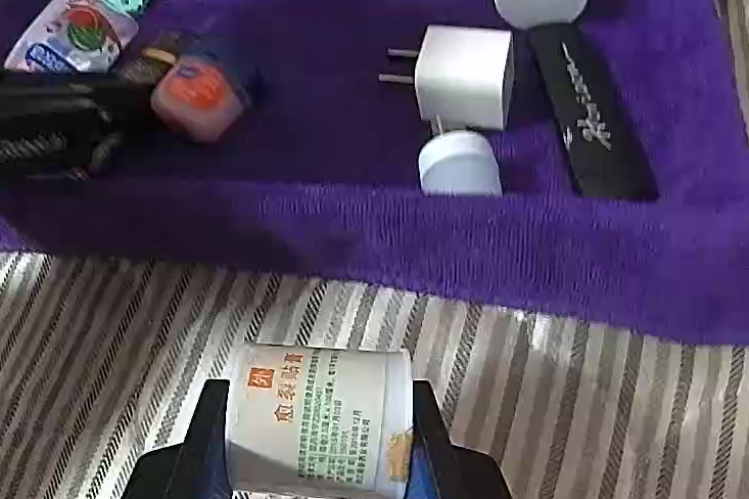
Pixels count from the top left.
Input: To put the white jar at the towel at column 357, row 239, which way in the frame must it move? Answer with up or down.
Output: up
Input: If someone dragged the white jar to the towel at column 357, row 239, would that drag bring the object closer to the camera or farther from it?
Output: farther
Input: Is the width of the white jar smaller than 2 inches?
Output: yes
